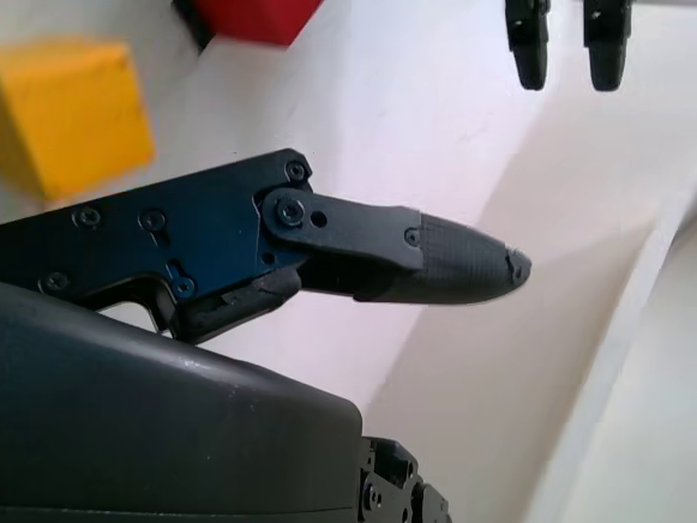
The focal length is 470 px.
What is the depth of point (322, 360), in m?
0.539
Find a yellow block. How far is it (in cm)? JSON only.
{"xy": [50, 110], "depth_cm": 16.1}
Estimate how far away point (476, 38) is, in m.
0.523
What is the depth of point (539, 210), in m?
0.918
